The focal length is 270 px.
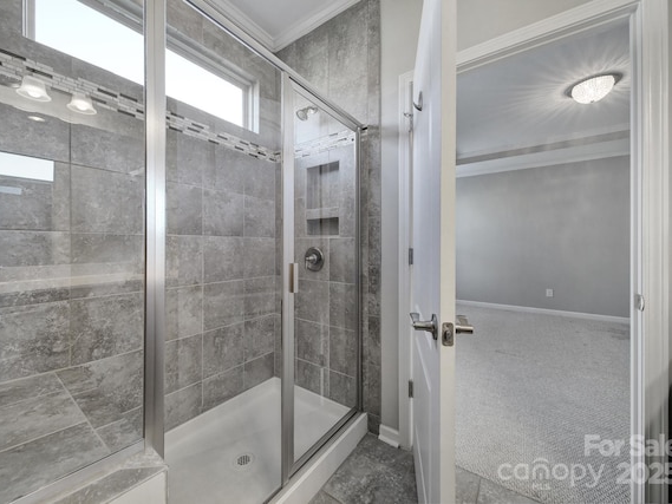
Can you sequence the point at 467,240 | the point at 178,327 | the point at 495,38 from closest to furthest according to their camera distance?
1. the point at 495,38
2. the point at 178,327
3. the point at 467,240

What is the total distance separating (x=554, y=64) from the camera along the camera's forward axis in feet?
7.32

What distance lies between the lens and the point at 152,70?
0.87 m

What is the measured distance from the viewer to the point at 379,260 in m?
1.66

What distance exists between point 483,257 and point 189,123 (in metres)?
5.22

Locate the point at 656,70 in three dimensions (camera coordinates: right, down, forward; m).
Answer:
(1.13, -0.65, 0.99)

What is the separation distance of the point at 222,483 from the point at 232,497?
0.12m

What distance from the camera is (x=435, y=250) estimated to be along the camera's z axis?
781mm

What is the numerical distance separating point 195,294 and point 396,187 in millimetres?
1389

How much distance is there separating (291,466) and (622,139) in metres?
5.17

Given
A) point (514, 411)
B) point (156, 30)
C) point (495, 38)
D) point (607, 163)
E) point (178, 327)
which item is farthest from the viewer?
point (607, 163)

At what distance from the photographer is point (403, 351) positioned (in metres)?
1.56

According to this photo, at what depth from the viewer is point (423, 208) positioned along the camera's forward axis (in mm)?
1055

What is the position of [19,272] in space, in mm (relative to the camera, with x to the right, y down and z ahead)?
(-1282, 81, 1049)

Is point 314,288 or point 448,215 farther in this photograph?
point 314,288

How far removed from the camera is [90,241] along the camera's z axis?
1226 millimetres

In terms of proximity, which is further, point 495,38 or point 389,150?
point 389,150

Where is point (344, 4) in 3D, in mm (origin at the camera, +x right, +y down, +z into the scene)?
(50, -1616, 1754)

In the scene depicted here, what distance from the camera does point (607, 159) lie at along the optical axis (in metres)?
4.08

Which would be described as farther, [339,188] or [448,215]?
[339,188]

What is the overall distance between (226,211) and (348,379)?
136 cm

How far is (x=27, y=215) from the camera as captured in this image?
1.07m

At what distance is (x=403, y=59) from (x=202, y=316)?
1.95 metres
